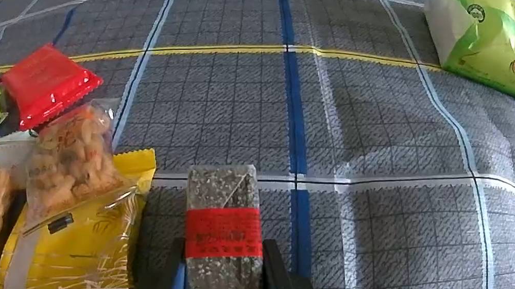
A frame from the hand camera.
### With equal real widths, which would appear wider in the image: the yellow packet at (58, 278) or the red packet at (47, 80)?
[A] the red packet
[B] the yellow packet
[B] the yellow packet

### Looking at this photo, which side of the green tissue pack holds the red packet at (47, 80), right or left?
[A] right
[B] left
[B] left

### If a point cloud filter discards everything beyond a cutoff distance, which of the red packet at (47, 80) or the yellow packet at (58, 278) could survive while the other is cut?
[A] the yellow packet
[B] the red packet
[A] the yellow packet

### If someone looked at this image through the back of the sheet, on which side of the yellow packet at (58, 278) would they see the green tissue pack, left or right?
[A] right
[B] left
[B] left

